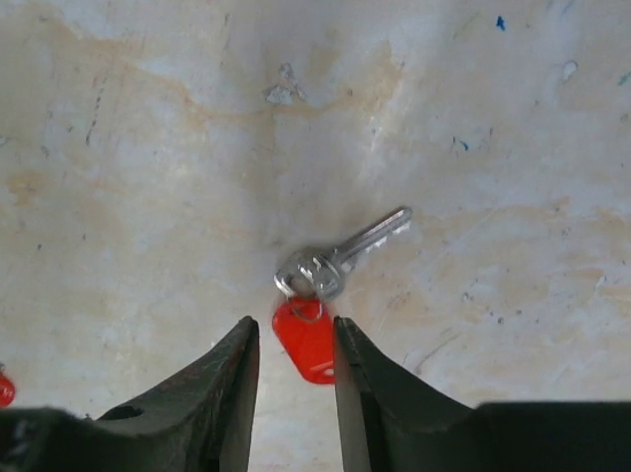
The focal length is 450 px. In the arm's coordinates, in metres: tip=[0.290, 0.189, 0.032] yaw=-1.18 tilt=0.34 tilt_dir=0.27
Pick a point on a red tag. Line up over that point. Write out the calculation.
Red tag: at (303, 322)
Going straight down, the gripper lands at: (296, 288)
Offset right in the picture: about 0.003 m
Offset up in the picture: about -0.014 m
Picture right, in the arm's axes = (cos(yaw), sin(yaw)) = (cos(-1.18), sin(-1.18)) = (0.381, -0.925)
Picture up, in the arm's axes = (-sin(yaw), cos(yaw)) = (0.925, 0.381)
Move = offset right * picture right + offset up * picture up = 0.003 * (0.381, -0.925) + (-0.014) * (0.925, 0.381) = (-0.012, -0.008) m
New position = tip + move = (0.290, 0.189) + (-0.012, -0.008) = (0.278, 0.181) m
Length of the move = sqrt((-0.012)^2 + (-0.008)^2) = 0.014 m
Lined up before moving (within 0.02 m)? 0.014 < 0.02, so yes
